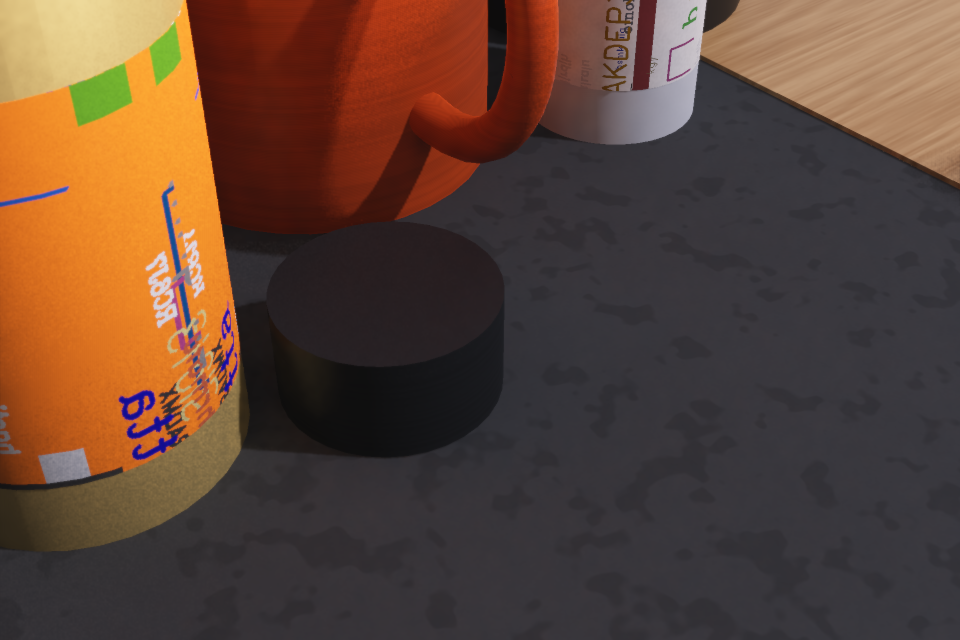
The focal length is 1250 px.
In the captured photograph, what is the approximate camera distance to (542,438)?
23.0 cm

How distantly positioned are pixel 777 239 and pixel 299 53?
0.113 m

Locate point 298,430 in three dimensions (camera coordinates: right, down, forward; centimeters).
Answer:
(-3.4, 2.1, 23.2)

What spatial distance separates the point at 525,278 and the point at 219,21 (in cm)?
8.2

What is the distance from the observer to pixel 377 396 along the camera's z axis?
21.7 centimetres

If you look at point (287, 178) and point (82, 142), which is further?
point (287, 178)

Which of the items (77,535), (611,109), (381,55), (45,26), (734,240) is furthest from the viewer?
(611,109)

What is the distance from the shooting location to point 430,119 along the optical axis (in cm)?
26.9

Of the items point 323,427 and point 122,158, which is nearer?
point 122,158

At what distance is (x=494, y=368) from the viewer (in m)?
0.230

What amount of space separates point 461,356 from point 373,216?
0.074 metres

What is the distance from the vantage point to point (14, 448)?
0.194 metres

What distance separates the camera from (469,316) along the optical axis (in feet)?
0.732

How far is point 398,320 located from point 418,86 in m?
0.069

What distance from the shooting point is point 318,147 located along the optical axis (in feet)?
0.879

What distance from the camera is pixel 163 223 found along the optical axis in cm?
18.6

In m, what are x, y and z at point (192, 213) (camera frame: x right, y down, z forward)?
(-0.044, -0.016, 0.192)
